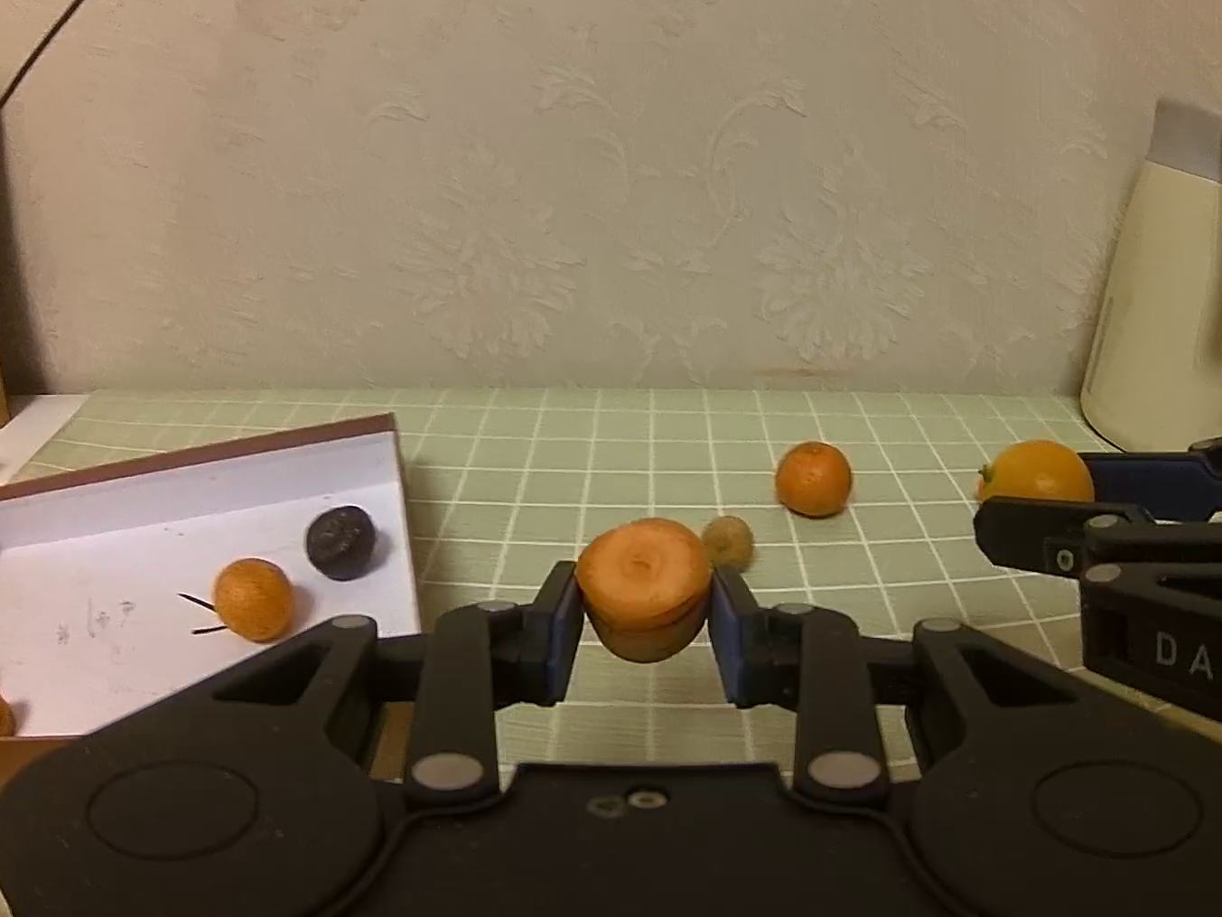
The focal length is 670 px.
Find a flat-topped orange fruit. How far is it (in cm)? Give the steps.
Pixel: (642, 575)
Endpoints: (626, 524), (673, 654)
Apparent span = √((673 - 626)² + (654 - 524)²) = 138 px
Actual span ≈ 3.1 cm
Depth = focal length × actual span / apparent span = 670 × 3.1 / 138 = 15.1 cm
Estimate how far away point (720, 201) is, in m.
0.461
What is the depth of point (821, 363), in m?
0.519
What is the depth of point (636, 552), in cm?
14.7
